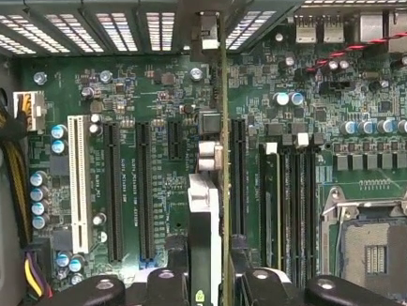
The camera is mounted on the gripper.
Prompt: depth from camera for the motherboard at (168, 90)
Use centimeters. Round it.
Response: 24

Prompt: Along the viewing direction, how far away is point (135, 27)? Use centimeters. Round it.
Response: 17

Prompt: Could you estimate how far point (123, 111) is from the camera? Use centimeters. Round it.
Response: 24

